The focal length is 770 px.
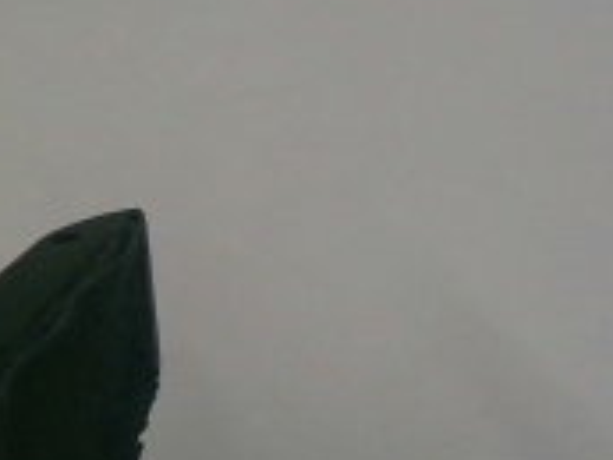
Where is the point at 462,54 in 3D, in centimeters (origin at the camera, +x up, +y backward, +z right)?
(6.3, -26.9, 5.6)

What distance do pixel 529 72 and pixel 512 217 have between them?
0.076 metres

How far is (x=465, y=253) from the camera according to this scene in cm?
21.0

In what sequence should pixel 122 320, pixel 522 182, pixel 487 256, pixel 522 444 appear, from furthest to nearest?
pixel 522 182, pixel 487 256, pixel 522 444, pixel 122 320

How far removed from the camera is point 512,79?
0.872 ft

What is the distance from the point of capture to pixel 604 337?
200mm

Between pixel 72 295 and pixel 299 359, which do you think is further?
pixel 299 359

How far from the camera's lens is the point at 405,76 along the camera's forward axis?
0.255m

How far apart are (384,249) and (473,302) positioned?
2.7 centimetres

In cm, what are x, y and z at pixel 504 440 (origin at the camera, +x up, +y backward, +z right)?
(-4.9, -17.6, 4.6)

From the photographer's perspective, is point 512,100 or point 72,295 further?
point 512,100

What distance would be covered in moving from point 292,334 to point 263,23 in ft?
0.390

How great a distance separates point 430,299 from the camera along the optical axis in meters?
0.198

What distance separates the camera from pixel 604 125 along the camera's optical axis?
260mm

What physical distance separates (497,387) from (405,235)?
0.160 feet

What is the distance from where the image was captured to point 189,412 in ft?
0.549

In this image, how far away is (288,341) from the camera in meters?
0.182

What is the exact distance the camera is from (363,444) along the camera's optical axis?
0.169 metres

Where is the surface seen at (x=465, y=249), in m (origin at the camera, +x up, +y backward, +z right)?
(-0.005, -0.211, 0.045)

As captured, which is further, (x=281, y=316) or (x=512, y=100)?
(x=512, y=100)

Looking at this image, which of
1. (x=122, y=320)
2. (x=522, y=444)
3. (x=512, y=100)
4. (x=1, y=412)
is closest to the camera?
(x=1, y=412)

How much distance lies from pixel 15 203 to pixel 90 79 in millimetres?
48

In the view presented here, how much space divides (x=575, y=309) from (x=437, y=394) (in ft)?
0.170
